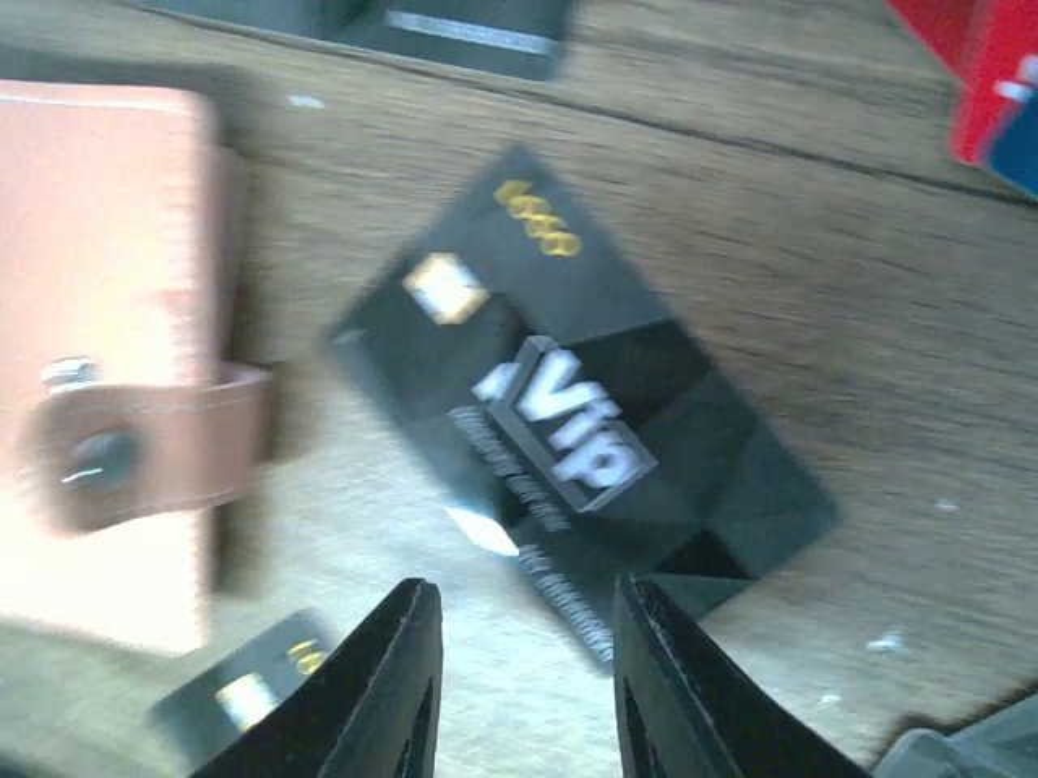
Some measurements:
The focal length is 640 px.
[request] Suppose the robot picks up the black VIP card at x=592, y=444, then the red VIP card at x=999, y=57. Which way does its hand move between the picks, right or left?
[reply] Right.
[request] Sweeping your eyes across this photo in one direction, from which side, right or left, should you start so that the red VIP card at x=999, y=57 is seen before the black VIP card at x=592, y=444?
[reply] Right.
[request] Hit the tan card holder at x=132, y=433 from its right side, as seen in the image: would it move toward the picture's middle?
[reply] No.
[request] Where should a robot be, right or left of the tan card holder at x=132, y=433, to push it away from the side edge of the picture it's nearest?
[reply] Left.
